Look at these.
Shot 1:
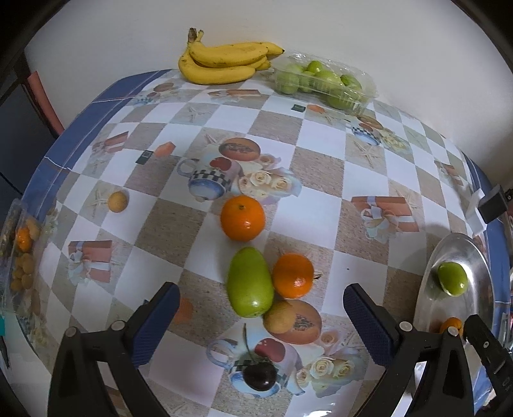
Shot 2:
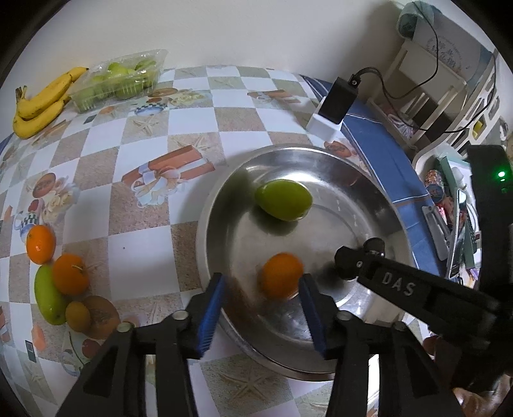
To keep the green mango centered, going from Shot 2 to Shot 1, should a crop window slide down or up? down
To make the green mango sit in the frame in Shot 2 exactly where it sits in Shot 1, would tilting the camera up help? yes
